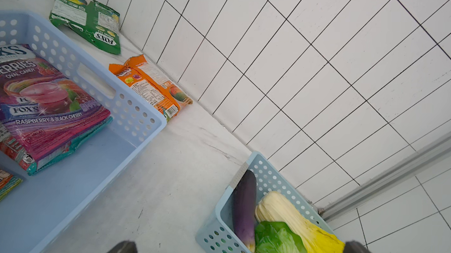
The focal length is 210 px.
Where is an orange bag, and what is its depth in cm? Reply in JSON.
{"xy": [139, 73], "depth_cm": 47.9}
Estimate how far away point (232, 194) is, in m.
0.45
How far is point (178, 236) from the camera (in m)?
0.34
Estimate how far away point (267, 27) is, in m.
0.51
